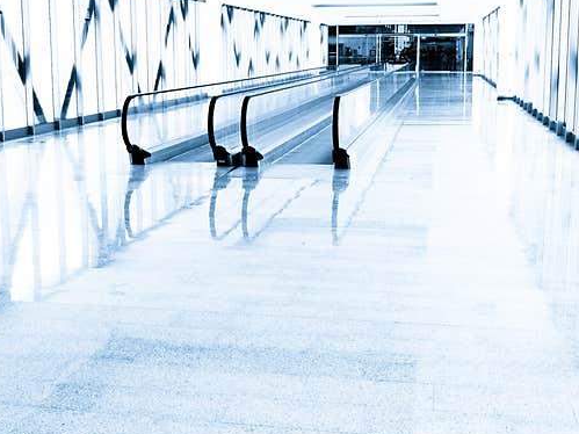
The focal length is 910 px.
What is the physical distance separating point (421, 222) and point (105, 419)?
202 inches

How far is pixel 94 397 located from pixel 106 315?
4.62 ft

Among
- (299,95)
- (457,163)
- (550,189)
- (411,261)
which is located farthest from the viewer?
(299,95)

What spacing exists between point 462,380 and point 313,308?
149 centimetres

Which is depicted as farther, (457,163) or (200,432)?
(457,163)

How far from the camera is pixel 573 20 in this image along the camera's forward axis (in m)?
17.4

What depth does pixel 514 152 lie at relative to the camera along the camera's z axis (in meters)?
14.4

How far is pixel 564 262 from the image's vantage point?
23.1 feet

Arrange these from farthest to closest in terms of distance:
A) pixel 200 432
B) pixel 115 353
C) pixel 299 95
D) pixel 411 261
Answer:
pixel 299 95
pixel 411 261
pixel 115 353
pixel 200 432

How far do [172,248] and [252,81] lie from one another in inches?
886

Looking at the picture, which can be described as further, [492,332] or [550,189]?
[550,189]

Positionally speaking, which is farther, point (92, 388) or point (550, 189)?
point (550, 189)

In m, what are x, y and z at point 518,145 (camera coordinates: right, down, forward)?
(3.84, -1.20, 15.46)

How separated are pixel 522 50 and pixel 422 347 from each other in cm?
2461

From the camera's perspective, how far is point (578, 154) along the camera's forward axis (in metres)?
14.5

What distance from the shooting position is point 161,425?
3.96 m

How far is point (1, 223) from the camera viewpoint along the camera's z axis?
28.3ft

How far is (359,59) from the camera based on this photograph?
62614 mm

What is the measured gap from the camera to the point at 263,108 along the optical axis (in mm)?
14833

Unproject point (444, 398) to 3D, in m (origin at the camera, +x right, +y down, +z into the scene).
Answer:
(0.72, 0.85, 4.27)

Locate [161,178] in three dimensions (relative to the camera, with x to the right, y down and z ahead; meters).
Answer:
(-1.68, -0.51, 11.91)

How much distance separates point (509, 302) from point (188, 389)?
246 centimetres

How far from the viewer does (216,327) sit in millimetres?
5393
